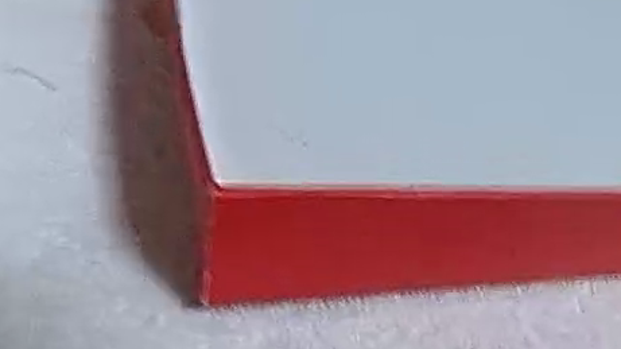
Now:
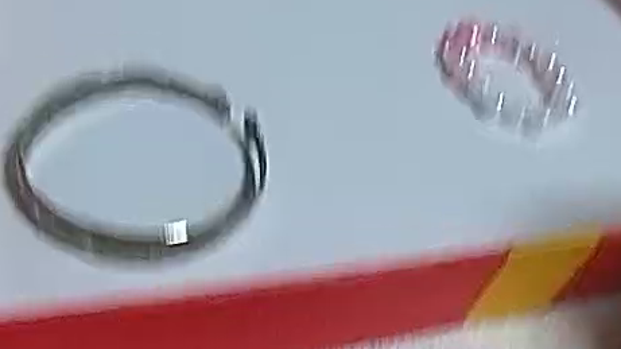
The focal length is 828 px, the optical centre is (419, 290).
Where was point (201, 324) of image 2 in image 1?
[460, 229]
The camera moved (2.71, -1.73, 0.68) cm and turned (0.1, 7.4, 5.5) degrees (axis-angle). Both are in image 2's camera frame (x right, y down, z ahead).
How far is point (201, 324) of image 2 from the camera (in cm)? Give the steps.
In image 1: (460, 229)
Lens distortion: small
Corrected for the turn = (460, 229) rotated by (-0.1, -7.4, -5.5) degrees = (347, 232)
Parallax in x = 347 - 201 = 146 px
Pixels from centre = 347 - 419 = -72 px
Depth = (focal length × move right - pixels from centre × move ahead) / parallax = (828 × 2.71 - (-72) × 0.68) / 146 = (2243.88 - (-48.96)) / 146 = 2292.84 / 146 = 15.7 cm
